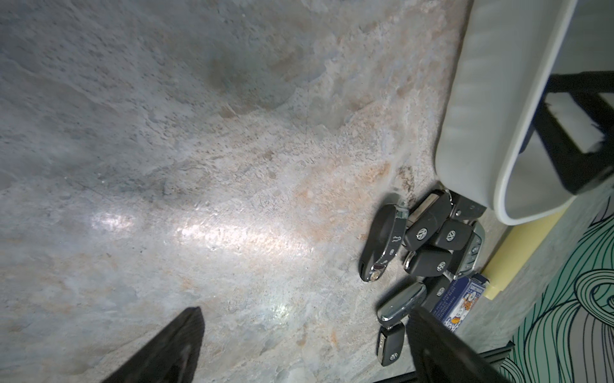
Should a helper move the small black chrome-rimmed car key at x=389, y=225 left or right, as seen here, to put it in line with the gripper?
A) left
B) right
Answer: A) left
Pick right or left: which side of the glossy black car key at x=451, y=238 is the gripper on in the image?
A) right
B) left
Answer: B) left
